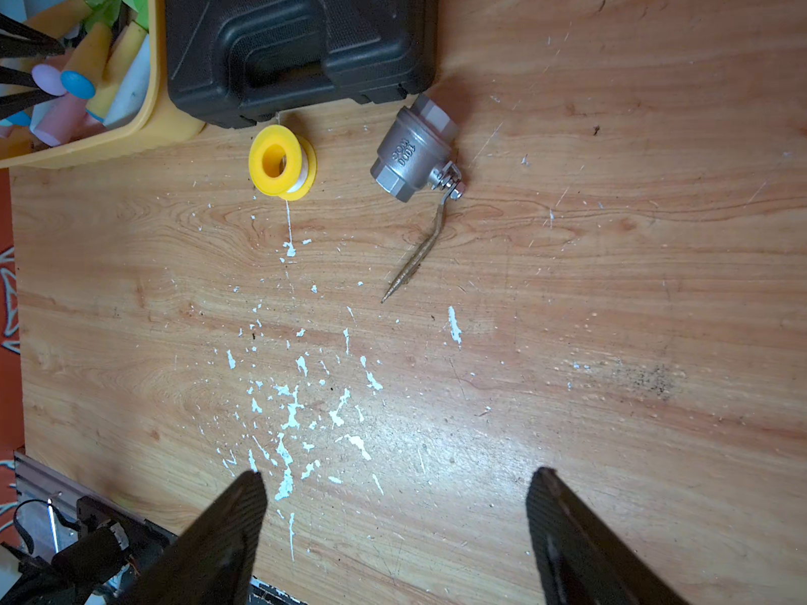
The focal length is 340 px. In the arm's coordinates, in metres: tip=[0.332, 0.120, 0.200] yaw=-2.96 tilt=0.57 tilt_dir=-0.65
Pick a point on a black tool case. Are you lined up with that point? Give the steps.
Black tool case: pixel (261, 57)
Spot straight below the gripper: (492, 354)
Error right in the image ≈ -0.191 m
Error up in the image ≈ 0.228 m
Image right, in the arm's axes = (cos(yaw), sin(yaw)) = (cos(-2.96), sin(-2.96)) = (-0.984, -0.181)
Image up, in the arm's axes = (-sin(yaw), cos(yaw)) = (0.181, -0.984)
Move = error right × image right + error up × image up = -0.191 × (-0.984, -0.181) + 0.228 × (0.181, -0.984) = (0.229, -0.190) m
Target = tip + move = (0.332, 0.120) + (0.229, -0.190) = (0.561, -0.070) m
Distance to move = √(0.229² + (-0.190)²) = 0.298 m
Lined up (within 0.02 m)? 0.298 ≥ 0.02, so no
